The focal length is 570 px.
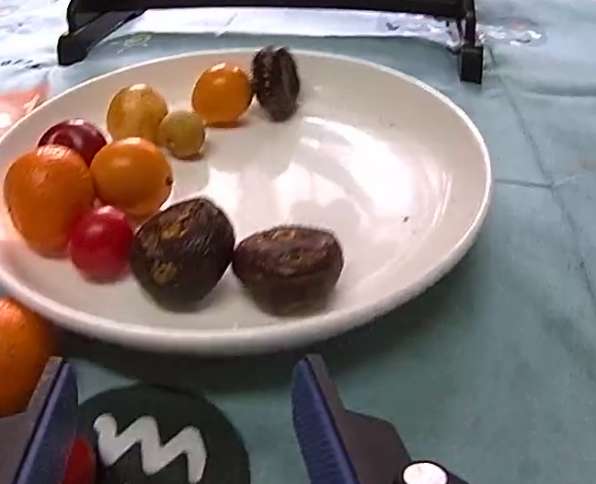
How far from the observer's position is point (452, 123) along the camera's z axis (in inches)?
11.61

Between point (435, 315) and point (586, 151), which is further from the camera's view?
point (586, 151)

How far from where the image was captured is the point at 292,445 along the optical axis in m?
0.184

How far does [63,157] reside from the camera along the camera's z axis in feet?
0.767

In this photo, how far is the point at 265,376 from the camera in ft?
0.683

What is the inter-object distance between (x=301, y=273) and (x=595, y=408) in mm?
127

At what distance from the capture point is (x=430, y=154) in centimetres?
30.2

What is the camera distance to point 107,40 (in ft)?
1.621

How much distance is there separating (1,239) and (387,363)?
0.175m

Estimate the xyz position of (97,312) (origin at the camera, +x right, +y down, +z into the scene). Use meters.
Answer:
(-0.079, 0.029, 0.214)

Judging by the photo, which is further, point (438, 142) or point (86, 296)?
point (438, 142)

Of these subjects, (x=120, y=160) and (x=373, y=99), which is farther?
(x=373, y=99)

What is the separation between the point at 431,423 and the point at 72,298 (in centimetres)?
15.0

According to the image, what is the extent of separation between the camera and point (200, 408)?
0.195 metres

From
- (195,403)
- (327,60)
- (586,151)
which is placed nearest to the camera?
(195,403)

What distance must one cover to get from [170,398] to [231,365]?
0.028 meters

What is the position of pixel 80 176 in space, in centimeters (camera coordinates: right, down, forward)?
(-9.5, -2.9, 23.4)

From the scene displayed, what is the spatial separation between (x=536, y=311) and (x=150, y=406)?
0.532ft

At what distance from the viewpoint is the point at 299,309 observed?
0.711 feet

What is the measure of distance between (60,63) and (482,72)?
360 mm

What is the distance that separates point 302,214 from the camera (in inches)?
10.79

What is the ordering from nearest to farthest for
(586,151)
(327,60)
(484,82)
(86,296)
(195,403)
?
(195,403) → (86,296) → (586,151) → (327,60) → (484,82)

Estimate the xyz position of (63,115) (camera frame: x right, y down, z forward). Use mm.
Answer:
(-142, -78, 319)
